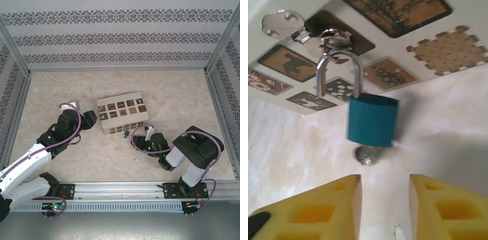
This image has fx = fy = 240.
Relative to the jaws, the side-to-side position of the hasp at (283,24) is 0.040 m to the left.
To face the padlock at (372,120) head-on, the arm should shift in its camera frame up.
To line the gripper up with the padlock at (372,120), it needs to move 0.006 m to the left.
